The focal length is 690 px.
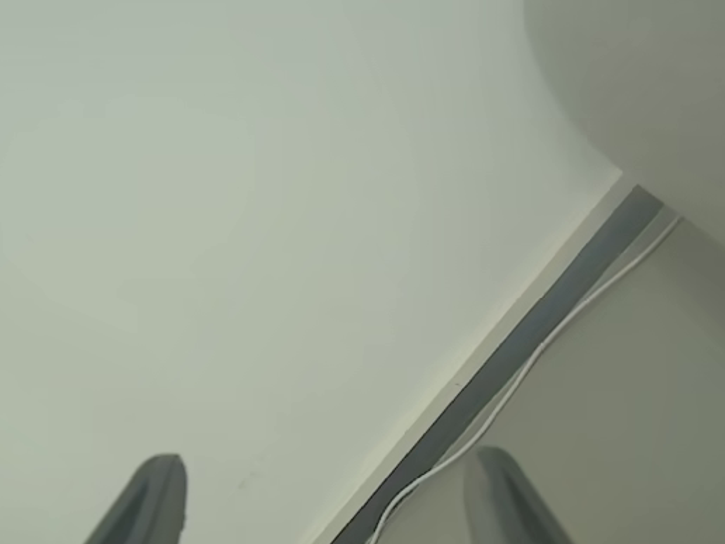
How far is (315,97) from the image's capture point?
0.683 meters

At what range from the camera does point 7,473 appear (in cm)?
79.8

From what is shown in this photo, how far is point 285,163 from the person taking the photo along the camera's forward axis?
703 millimetres

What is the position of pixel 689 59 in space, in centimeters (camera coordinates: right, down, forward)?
(13.7, -8.8, 32.2)

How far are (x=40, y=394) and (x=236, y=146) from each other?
1.191ft

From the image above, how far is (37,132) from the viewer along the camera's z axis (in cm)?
64.1

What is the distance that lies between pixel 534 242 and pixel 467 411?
22.9 cm

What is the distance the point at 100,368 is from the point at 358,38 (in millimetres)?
437

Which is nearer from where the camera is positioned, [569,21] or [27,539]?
[569,21]

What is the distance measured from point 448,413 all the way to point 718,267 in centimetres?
34.8

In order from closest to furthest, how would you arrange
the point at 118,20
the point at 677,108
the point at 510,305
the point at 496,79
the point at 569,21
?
the point at 677,108, the point at 569,21, the point at 118,20, the point at 496,79, the point at 510,305

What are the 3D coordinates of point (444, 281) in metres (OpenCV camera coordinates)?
(0.090, 0.013, 0.804)

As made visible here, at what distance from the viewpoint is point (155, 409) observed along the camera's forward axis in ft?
2.633

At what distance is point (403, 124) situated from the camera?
713 mm

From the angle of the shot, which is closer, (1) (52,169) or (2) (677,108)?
(2) (677,108)

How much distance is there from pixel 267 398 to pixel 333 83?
1.196 feet

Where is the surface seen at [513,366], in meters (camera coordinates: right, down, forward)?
(0.184, 0.117, 0.866)

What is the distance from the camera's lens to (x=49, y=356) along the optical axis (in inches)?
29.22

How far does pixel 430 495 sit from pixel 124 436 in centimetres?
40.3

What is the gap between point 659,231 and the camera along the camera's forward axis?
78.8cm

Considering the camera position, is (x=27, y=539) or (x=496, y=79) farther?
(x=27, y=539)

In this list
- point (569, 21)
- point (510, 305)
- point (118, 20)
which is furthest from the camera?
point (510, 305)

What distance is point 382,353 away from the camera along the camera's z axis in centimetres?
83.4
